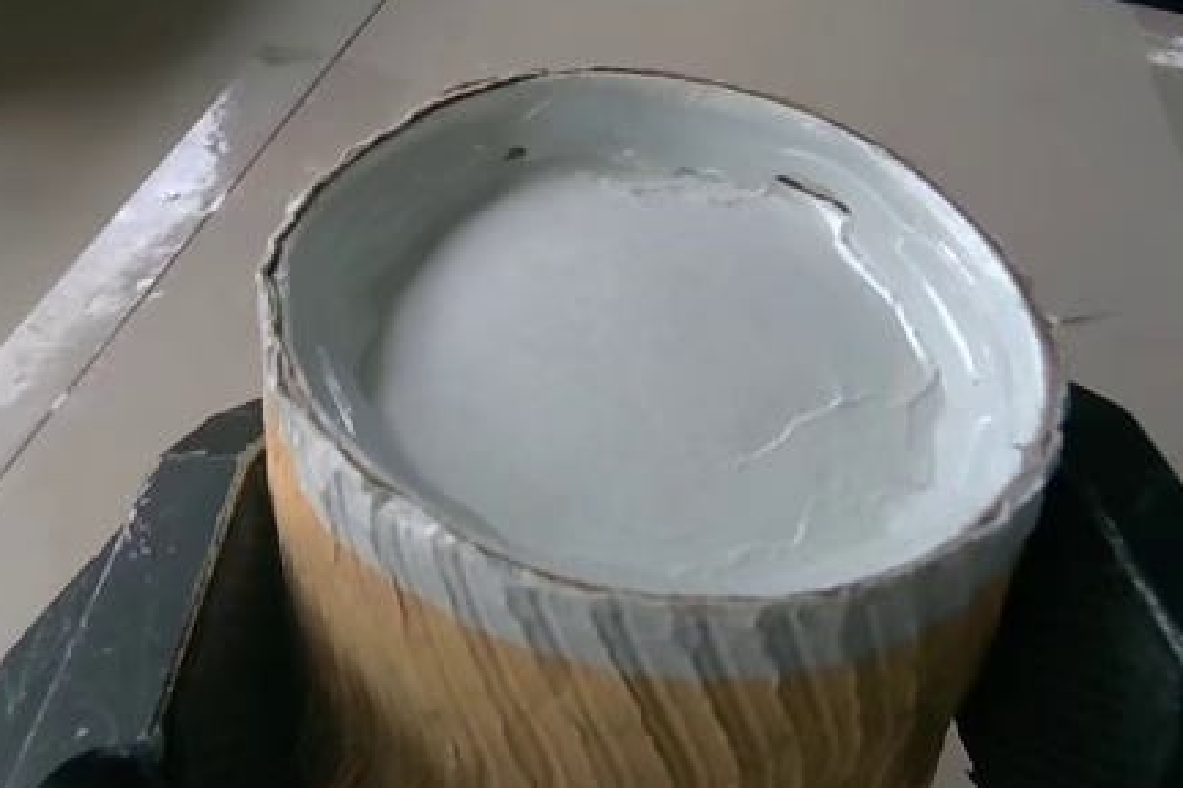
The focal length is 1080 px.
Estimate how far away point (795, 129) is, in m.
0.085
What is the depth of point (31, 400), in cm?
27.4
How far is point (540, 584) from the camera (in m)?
0.056
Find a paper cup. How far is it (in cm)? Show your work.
Pixel: (664, 403)
Endpoints: (280, 534), (1025, 534)
Size in the image = 1025 - 280 = 745 px
Physical size ≈ 4.6 cm
Depth = focal length * physical size / size in the image = 1080 * 4.6 / 745 = 6.7 cm
